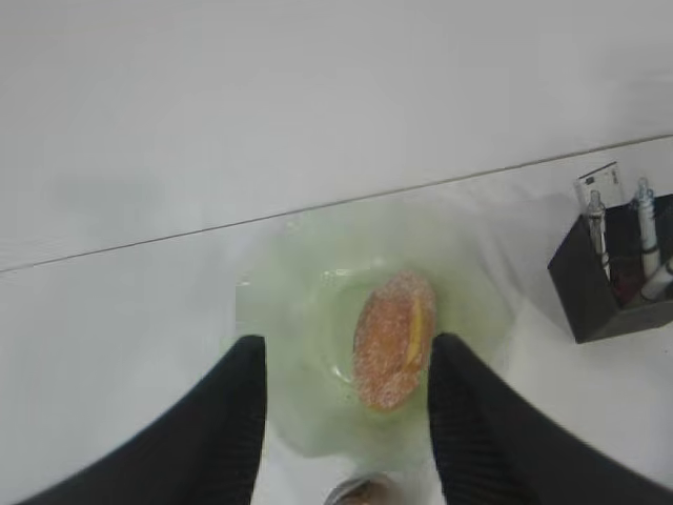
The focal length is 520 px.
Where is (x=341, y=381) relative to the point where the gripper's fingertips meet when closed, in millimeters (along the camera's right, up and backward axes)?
(1, -94, -325)

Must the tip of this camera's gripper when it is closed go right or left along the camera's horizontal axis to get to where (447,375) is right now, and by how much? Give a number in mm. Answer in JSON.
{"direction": "right", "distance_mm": 19}

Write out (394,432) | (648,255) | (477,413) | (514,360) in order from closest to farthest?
(477,413), (648,255), (394,432), (514,360)

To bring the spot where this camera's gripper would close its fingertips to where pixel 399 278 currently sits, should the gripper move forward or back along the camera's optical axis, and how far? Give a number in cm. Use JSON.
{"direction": "forward", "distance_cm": 30.6}

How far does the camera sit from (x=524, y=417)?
8.3 centimetres

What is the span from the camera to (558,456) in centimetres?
7.2

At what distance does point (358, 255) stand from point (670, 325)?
263 mm

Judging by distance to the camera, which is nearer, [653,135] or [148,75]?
[653,135]

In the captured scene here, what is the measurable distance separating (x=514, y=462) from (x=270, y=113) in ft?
1.754

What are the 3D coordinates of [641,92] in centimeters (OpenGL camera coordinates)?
(30.0, 14.1, -51.3)

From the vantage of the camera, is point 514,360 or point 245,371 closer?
point 245,371

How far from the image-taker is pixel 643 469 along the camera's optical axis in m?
0.391

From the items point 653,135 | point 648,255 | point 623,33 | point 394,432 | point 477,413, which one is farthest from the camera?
point 623,33

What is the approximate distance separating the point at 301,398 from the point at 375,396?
2.58 inches

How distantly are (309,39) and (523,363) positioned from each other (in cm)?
41.7

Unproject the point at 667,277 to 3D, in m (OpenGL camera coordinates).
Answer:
(0.220, -0.028, -0.348)

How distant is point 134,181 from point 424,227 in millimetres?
321

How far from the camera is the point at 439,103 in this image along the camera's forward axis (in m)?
0.543

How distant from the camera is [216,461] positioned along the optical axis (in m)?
0.080

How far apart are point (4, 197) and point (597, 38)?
662mm

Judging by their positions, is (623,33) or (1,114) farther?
(1,114)

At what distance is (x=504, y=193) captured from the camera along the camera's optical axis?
0.494 metres

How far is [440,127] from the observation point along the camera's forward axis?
532 mm

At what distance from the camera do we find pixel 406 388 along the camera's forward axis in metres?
0.396

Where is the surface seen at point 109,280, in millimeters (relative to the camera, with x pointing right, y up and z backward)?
(-227, -45, -519)

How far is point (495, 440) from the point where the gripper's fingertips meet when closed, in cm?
4.9

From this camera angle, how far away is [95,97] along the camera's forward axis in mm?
616
